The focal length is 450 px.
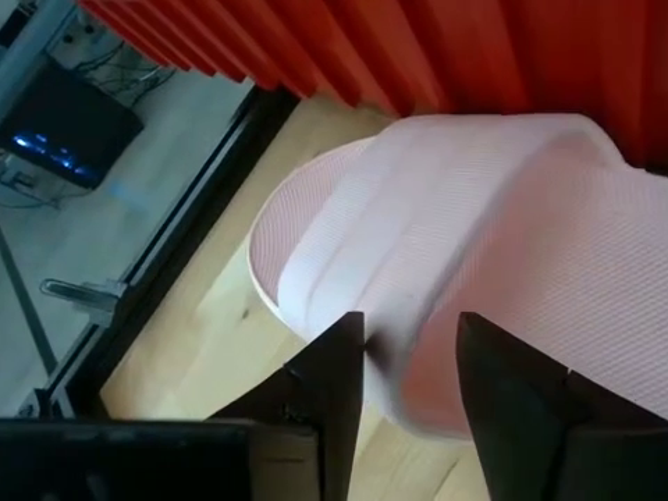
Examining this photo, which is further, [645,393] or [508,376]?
[645,393]

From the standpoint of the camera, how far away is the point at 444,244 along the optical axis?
0.110 meters

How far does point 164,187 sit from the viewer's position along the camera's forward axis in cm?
213.9

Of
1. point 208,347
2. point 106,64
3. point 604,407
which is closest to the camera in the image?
point 604,407

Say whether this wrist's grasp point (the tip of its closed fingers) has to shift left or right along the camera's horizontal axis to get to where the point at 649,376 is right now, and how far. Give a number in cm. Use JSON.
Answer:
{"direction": "right", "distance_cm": 5.5}

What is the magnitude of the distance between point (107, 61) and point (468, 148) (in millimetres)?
3022

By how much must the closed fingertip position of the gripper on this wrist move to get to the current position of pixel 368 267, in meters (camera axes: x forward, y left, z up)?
(0.016, 0.010, 0.015)

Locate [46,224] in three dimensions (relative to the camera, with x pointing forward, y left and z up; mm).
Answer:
(2711, 1643, 147)

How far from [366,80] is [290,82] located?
6.4 cm

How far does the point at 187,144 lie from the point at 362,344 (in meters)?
2.265

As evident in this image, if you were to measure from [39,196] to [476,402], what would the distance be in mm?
3156

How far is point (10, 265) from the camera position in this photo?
2734 mm

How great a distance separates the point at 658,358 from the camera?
0.099m

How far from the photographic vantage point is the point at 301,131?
26.3cm

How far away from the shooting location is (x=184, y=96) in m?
2.405

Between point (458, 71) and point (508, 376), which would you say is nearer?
point (508, 376)

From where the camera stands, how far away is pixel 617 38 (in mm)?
94

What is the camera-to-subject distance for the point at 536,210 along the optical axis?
11.9 cm

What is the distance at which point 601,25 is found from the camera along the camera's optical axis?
94mm

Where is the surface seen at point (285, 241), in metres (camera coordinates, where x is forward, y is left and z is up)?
(0.177, 0.018, 0.003)

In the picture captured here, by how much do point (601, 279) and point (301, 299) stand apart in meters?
0.085

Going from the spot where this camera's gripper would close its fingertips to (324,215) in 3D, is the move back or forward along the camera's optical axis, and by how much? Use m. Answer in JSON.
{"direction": "forward", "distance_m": 0.043}

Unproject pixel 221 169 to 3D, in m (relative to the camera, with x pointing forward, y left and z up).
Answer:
(0.268, 0.064, 0.047)

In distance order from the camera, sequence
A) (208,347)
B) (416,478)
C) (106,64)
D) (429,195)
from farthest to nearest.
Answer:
(106,64) > (208,347) > (416,478) > (429,195)

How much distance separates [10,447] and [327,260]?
10.5 cm

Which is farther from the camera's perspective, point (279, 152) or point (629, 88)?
point (279, 152)

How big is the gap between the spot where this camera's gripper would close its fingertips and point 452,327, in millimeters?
11
